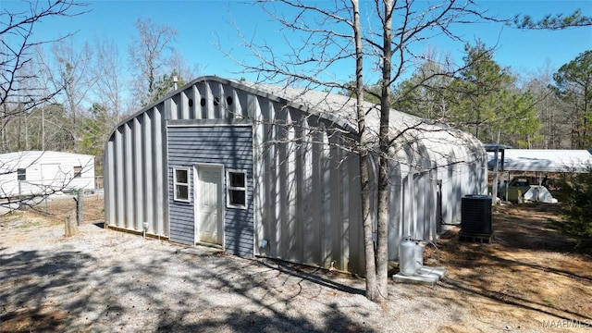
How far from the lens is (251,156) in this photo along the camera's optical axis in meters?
9.42

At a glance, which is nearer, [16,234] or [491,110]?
[16,234]

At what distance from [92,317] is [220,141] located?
16.1ft

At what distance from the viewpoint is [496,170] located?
17406 millimetres

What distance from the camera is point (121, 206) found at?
12.3 metres

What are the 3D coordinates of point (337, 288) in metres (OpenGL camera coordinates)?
(0.74, -2.18, -7.24)

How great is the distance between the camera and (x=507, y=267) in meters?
8.34

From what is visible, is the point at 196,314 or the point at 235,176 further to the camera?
the point at 235,176

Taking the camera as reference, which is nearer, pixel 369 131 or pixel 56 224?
pixel 369 131

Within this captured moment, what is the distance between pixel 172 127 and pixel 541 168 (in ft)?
58.3

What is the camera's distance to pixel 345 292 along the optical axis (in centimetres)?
699

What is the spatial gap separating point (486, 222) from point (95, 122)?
32.0 metres

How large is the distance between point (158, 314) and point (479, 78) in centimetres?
2080

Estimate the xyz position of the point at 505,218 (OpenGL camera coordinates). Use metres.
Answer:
(7.46, -1.86, -14.38)

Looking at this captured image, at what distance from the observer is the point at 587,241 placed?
29.9ft

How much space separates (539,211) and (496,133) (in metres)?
21.9

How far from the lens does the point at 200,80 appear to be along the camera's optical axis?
33.3 ft

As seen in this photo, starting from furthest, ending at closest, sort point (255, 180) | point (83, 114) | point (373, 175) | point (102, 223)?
point (83, 114) > point (102, 223) > point (255, 180) > point (373, 175)

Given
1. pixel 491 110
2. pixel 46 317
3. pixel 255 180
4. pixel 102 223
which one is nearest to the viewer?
pixel 46 317

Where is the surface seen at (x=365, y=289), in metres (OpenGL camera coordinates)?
(1.18, -2.08, -6.84)

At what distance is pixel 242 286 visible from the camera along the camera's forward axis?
7484 millimetres

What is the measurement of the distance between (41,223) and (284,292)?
11.3 metres

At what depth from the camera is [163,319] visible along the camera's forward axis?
6133mm
